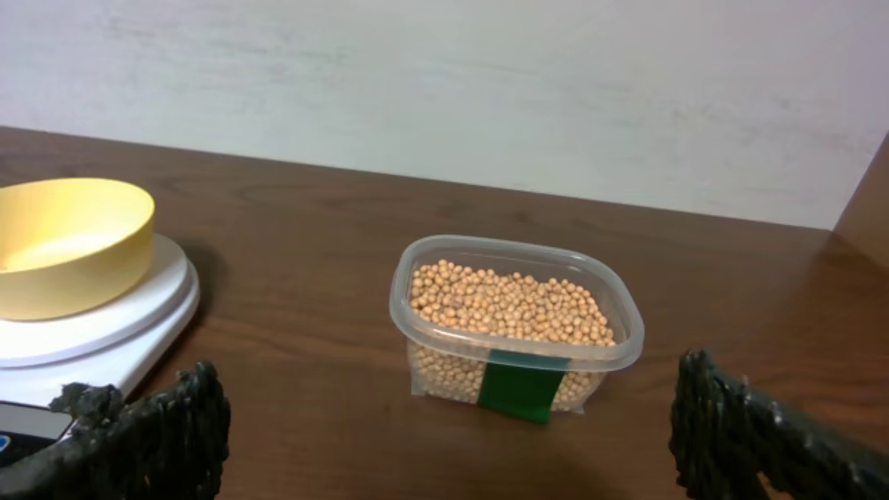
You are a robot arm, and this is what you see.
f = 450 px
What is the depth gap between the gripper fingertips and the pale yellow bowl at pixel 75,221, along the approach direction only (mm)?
228 mm or so.
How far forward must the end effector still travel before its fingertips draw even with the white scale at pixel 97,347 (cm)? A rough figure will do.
Still 15 cm.
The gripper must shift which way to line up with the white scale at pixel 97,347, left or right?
The white scale at pixel 97,347? left.
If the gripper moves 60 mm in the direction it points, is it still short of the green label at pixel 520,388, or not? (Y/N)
Y
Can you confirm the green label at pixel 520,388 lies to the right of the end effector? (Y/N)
Y
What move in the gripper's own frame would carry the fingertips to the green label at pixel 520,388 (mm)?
In the gripper's frame, the offset from the fingertips to the green label at pixel 520,388 is 49 mm to the right, 124 mm down and 146 mm forward.
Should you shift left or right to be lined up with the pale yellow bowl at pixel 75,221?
Left for the pale yellow bowl at pixel 75,221.
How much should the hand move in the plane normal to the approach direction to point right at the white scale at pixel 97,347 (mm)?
In the gripper's frame, pointing the fingers straight at the white scale at pixel 97,347 calls for a shift of 206 mm to the left and 94 mm down.
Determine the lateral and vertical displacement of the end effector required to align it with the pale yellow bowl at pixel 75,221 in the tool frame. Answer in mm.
Move the gripper 265 mm to the left and 45 mm down.
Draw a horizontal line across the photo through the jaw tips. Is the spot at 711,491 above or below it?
The spot at 711,491 appears below the jaw tips in the photo.
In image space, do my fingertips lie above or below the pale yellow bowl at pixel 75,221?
In the photo, the fingertips are below the pale yellow bowl at pixel 75,221.
